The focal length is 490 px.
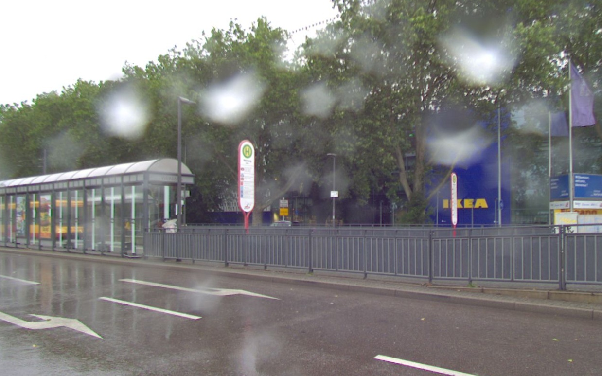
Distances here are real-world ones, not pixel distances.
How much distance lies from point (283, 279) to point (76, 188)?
11673 millimetres

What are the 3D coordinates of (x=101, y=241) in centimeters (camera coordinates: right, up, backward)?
(-761, -201, -1870)

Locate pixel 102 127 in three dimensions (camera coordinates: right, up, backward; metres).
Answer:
(-22.49, 6.62, -56.22)

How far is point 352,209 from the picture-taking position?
202ft

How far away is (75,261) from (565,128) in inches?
1189

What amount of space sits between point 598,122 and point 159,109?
35940mm

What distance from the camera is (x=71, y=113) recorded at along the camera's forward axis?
200 ft

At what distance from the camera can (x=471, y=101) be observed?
27614 millimetres

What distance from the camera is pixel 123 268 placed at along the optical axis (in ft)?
46.1

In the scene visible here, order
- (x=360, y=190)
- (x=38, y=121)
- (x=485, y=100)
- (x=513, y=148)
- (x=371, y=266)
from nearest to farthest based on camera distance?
(x=371, y=266)
(x=485, y=100)
(x=513, y=148)
(x=360, y=190)
(x=38, y=121)

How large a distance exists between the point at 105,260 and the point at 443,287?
11.2m

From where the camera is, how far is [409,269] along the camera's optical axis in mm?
8736

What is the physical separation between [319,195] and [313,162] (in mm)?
19621

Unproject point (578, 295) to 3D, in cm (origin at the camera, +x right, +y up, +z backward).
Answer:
(394, -148, -672)

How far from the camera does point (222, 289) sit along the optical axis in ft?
39.9

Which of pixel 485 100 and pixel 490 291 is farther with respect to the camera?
pixel 485 100

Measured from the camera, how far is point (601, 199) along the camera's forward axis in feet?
97.3

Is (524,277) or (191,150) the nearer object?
(524,277)

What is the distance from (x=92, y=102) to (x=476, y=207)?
48.5m

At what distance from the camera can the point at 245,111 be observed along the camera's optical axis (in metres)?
40.2

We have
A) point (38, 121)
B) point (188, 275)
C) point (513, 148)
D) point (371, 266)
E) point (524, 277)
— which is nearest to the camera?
point (524, 277)

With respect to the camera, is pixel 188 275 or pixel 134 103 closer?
pixel 188 275

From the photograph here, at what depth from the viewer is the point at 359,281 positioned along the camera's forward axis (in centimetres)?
914
